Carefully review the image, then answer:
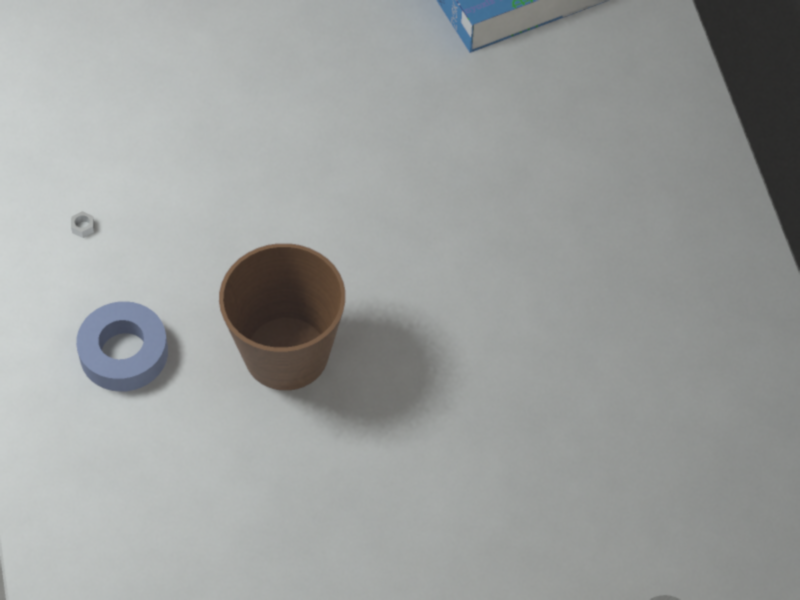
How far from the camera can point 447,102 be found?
4.919 feet

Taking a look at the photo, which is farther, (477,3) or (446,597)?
(477,3)

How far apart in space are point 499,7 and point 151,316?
1.219 feet

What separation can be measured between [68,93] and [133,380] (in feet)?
0.884

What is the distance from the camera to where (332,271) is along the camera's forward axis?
1327 millimetres

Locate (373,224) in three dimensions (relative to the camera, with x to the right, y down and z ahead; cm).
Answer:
(-2.0, -5.6, 144.0)

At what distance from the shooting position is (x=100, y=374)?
1349 millimetres

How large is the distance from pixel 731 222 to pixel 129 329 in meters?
0.452

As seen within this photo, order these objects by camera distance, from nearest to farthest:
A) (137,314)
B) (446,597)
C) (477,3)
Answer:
(446,597) < (137,314) < (477,3)

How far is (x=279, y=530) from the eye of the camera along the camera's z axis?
131.1 cm

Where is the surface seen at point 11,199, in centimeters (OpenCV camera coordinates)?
(-29.0, -7.5, 144.7)

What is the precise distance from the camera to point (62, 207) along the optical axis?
144.4 cm

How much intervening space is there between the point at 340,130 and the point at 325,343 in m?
0.233

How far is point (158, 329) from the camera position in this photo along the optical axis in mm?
1369

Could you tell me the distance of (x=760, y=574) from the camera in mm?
1299

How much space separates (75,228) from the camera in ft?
4.672

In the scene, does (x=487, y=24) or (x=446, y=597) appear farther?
(x=487, y=24)

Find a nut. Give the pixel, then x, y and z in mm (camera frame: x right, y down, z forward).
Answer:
[79, 219], at (-237, -60, 1433)
